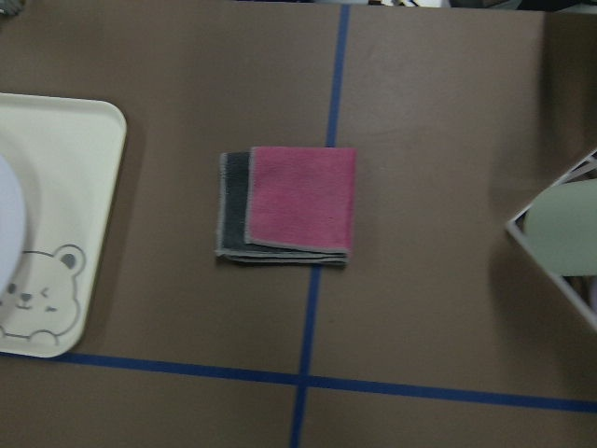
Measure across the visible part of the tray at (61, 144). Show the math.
Physical size ≈ 26.6 cm
Edge pixels: (62, 98), (62, 352)
Apparent size = 352 - 98 = 254 px
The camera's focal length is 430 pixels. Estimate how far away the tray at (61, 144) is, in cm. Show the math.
Distance = focal length · physical size / apparent size = 430 · 26.6 / 254 = 45.0 cm
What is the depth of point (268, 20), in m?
0.477
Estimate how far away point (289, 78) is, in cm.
46.4
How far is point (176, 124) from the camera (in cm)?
46.1
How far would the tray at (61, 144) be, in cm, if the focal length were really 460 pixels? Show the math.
Distance = focal length · physical size / apparent size = 460 · 26.6 / 254 = 48.2 cm
